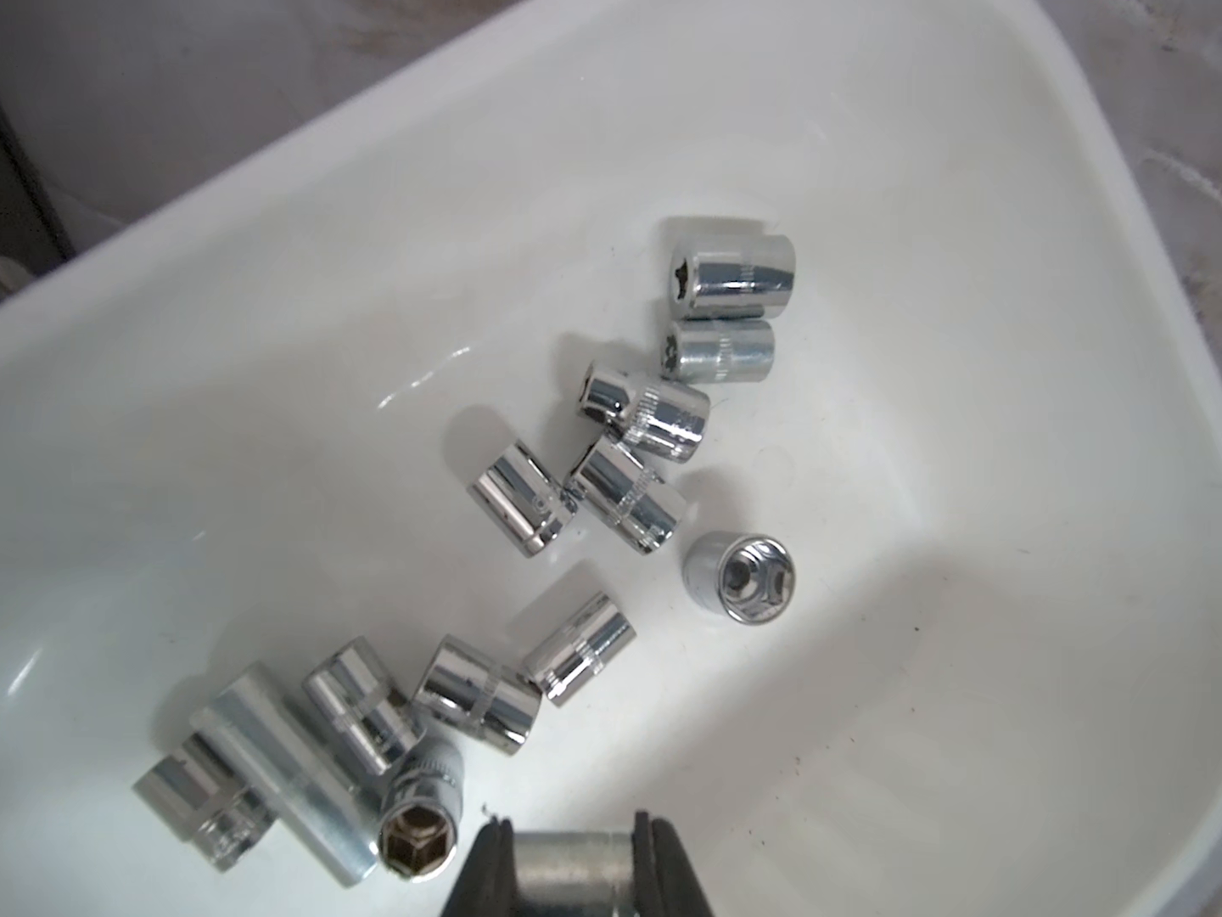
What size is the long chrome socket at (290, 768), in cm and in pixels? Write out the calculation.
Real size ≈ 4.7 cm
Edge pixels: (222, 692), (376, 863)
Apparent size = √((376 - 222)² + (863 - 692)²) = 230 px
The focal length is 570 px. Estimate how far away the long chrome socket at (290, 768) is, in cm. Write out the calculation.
Depth = focal length × real size / apparent size = 570 × 4.7 / 230 = 11.6 cm
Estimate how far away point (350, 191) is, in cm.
7.3
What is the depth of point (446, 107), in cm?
7.0
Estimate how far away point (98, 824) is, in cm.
12.1
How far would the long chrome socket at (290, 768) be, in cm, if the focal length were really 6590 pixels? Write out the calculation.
Depth = focal length × real size / apparent size = 6590 × 4.7 / 230 = 134.7 cm
